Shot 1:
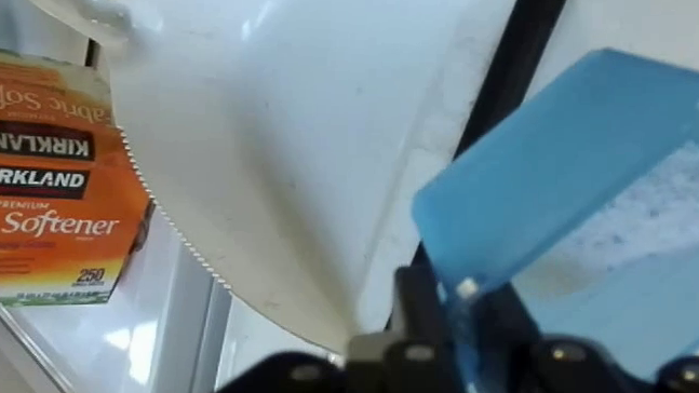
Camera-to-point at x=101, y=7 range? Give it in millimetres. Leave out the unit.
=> 440
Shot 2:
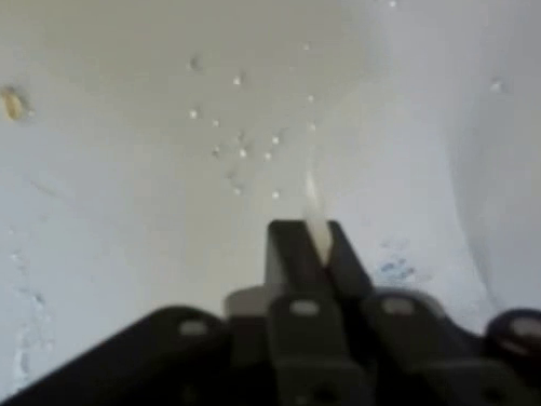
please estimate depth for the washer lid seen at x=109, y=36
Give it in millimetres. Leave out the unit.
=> 214
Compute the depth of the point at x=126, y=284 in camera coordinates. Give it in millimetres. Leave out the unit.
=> 212
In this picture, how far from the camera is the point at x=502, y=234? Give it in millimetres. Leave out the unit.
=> 227
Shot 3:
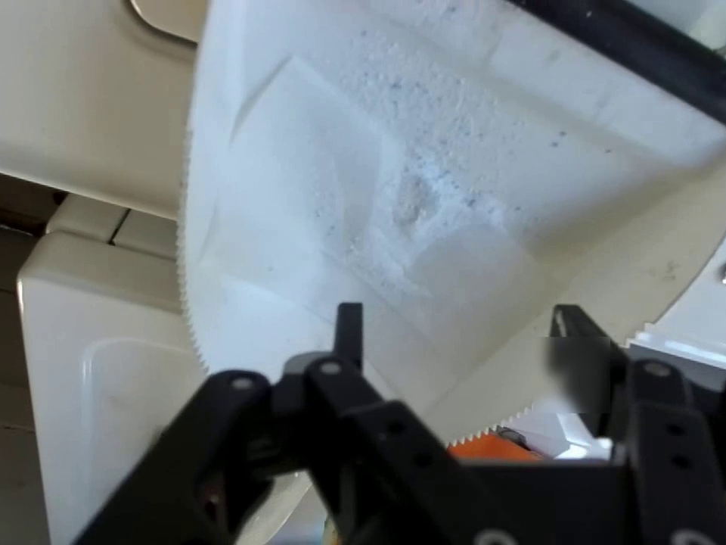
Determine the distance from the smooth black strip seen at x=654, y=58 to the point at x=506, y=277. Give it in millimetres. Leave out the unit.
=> 112
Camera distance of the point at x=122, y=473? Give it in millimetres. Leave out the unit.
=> 464
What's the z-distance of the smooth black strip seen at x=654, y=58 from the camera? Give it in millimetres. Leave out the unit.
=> 200
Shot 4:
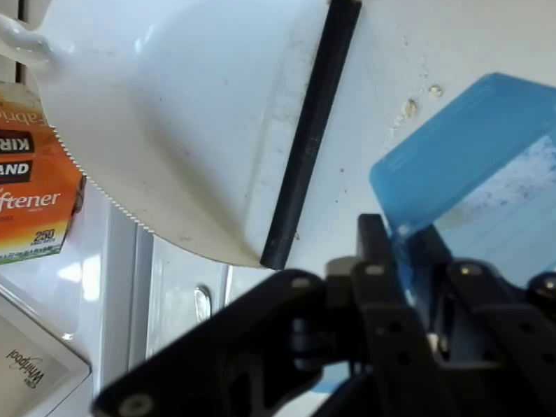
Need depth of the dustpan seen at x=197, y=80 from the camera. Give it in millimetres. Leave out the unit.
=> 393
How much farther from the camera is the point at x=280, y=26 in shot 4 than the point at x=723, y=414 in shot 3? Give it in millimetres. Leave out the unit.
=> 221
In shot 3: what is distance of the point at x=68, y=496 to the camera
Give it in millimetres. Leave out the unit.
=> 498
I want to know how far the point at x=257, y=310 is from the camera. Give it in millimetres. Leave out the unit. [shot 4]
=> 110
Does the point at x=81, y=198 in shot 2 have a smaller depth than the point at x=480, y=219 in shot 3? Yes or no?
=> Yes
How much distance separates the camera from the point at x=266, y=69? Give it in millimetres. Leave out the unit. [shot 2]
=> 220
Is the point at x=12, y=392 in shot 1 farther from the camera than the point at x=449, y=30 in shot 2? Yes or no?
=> Yes
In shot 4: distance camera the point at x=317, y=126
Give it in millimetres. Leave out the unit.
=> 337
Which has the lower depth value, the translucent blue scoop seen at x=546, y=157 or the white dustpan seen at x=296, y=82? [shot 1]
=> translucent blue scoop
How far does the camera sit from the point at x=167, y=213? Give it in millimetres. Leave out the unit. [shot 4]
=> 393
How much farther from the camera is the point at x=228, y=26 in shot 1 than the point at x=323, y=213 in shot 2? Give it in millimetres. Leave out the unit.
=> 234
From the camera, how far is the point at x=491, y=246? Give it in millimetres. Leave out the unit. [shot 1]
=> 158
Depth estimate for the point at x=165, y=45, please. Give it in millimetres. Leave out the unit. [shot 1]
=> 453
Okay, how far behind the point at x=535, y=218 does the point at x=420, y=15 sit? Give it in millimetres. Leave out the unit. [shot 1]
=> 224
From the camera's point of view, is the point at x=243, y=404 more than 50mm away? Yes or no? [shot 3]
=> Yes
